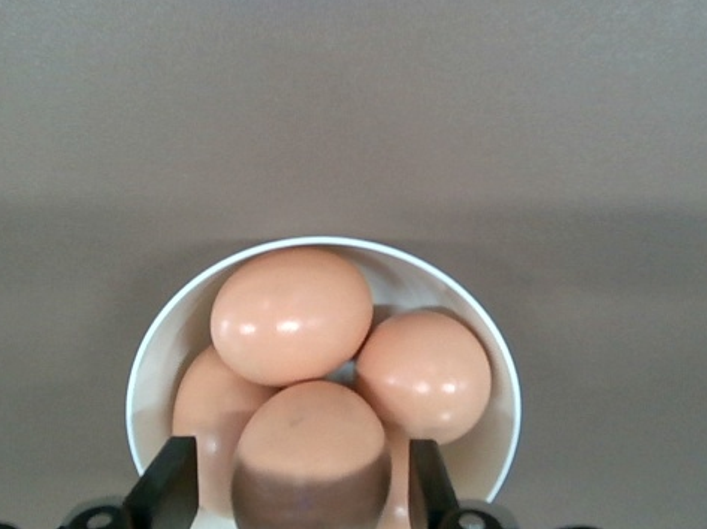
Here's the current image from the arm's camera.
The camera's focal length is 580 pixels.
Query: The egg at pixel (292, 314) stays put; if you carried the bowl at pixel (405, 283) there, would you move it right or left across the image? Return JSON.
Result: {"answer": "left"}
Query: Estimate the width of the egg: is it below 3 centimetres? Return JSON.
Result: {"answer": false}
